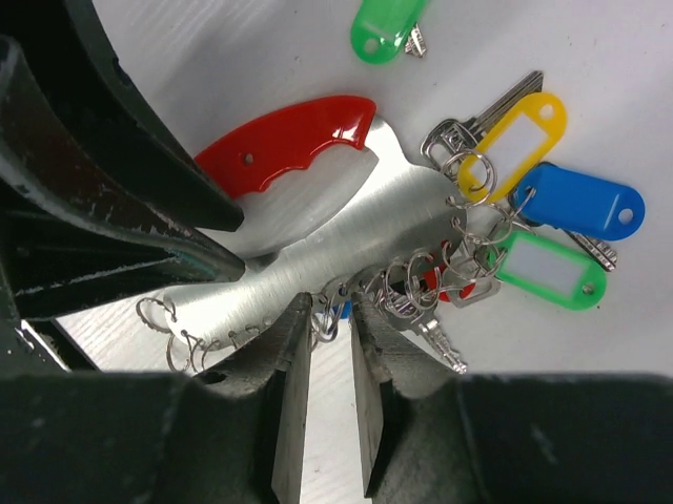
Toward the green-tagged key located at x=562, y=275, does the yellow tag located at x=531, y=128 need to move up or down in the image?
Answer: Down
To bring the green-tagged key into line with the stationary gripper, toward which side of the picture should it be moved?
Answer: Left
From what you can see on screen, is the yellow tag located at x=531, y=128 up or down from the blue tag located at x=594, y=207?
Answer: Up
